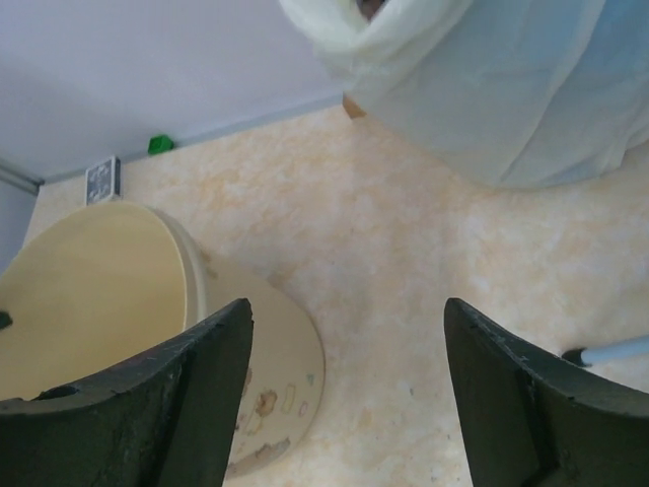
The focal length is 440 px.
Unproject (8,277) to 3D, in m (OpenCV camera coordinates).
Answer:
(-0.268, 0.029, 0.392)

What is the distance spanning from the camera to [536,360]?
0.295 feet

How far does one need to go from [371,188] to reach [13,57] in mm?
530

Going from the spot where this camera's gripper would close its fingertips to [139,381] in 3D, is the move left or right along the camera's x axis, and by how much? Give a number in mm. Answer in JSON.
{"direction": "left", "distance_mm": 41}

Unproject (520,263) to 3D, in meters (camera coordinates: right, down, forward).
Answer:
(0.207, 0.021, 0.447)

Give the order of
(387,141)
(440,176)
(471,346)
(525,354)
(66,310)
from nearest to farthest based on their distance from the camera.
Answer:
(525,354) → (471,346) → (66,310) → (440,176) → (387,141)

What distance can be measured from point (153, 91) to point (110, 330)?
39.3 centimetres

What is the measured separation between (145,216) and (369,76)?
23.2 centimetres

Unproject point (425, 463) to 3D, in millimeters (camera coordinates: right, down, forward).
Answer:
(99, 215, 419)

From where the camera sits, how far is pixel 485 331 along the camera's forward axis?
108 mm

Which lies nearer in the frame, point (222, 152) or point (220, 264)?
point (220, 264)

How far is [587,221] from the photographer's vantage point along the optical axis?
1.419 ft

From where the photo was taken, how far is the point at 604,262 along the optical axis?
1.349ft

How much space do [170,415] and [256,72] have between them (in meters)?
0.62

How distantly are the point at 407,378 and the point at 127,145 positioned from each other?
649 millimetres

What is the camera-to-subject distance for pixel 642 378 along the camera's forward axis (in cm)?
36.4

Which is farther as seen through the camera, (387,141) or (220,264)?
(387,141)

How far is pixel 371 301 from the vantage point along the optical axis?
19.90 inches

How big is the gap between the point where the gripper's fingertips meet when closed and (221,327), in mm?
48

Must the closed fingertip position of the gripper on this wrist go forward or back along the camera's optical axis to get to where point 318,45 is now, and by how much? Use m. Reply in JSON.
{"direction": "forward", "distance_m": 0.041}

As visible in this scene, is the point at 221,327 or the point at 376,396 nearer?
the point at 221,327

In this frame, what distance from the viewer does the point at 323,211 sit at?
1.906ft

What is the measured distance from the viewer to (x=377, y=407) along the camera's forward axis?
45.9cm

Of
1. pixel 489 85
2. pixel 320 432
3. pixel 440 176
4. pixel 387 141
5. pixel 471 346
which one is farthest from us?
pixel 387 141

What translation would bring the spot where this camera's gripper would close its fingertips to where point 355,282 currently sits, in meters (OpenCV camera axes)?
(0.030, 0.025, 0.374)

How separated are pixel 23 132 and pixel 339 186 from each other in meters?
0.59

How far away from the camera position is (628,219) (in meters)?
0.42
